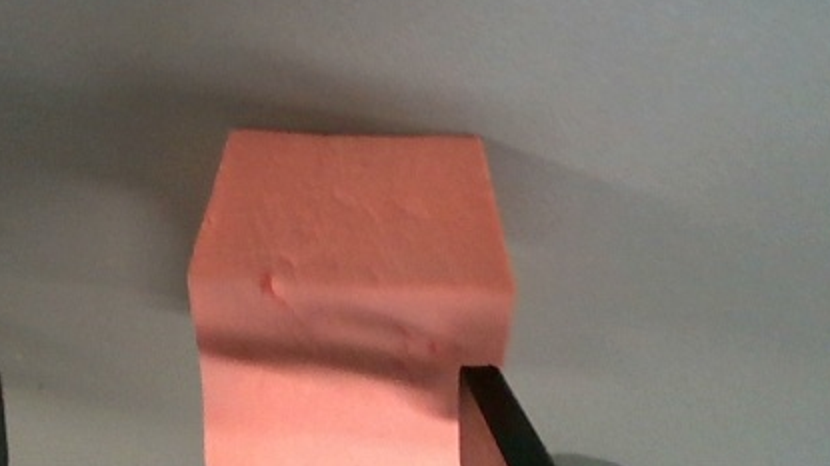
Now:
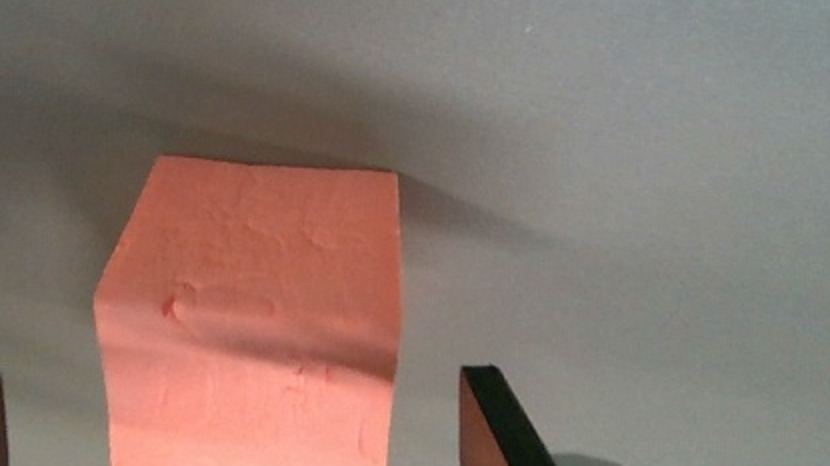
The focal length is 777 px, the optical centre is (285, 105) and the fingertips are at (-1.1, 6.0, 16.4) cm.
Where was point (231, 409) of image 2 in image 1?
[332, 385]
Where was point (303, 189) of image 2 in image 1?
[385, 157]
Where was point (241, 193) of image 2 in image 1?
[322, 164]
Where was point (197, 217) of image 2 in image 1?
[281, 190]
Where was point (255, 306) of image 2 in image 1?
[356, 278]
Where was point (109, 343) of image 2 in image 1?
[204, 324]
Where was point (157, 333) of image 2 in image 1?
[255, 311]
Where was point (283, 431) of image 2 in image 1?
[387, 405]
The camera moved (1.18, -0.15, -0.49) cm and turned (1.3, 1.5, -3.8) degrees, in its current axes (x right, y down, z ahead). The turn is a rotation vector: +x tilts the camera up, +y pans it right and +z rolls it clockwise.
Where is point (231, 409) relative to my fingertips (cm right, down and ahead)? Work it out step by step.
In image 1: (332, 385)
Lens distortion: small
With the camera's turn undone = (332, 385) rotated by (-1.3, -1.5, 3.8) degrees = (293, 407)
Shift in x = 293 - 231 = 62 px
Pixels from centre = 293 - 285 = 8 px
Depth = (focal length · move right - pixels from centre · move ahead) / shift = (777 · 1.18 - 8 · (-0.49)) / 62 = (916.86 - (-3.92)) / 62 = 920.78 / 62 = 14.9 cm
Right of the camera = (x - centre x) · depth / focal length = (231 - 285) · 14.9 / 777 = -1.0 cm
Down from the camera = (y - centre y) · depth / focal length = (409 - 105) · 14.9 / 777 = 5.8 cm
From the fingertips = (right, down, depth) - fingertips = (-1.0, 5.8, 14.9) - (-1.1, 6.0, 16.4) = (0.1, -0.2, -1.5) cm
Between the fingers? yes
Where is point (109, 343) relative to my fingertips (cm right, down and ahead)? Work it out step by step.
In image 1: (204, 324)
Lens distortion: small
With the camera's turn undone = (204, 324) rotated by (-1.3, -1.5, 3.8) degrees = (168, 337)
Shift in x = 168 - 109 = 59 px
Pixels from centre = 168 - 285 = -117 px
Depth = (focal length · move right - pixels from centre · move ahead) / shift = (777 · 1.18 - (-117) · (-0.49)) / 59 = (916.86 - 57.33) / 59 = 859.53 / 59 = 14.6 cm
Right of the camera = (x - centre x) · depth / focal length = (109 - 285) · 14.6 / 777 = -3.3 cm
Down from the camera = (y - centre y) · depth / focal length = (343 - 105) · 14.6 / 777 = 4.5 cm
From the fingertips = (right, down, depth) - fingertips = (-3.3, 4.5, 14.6) - (-1.1, 6.0, 16.4) = (-2.2, -1.5, -1.8) cm
Between the fingers? maybe
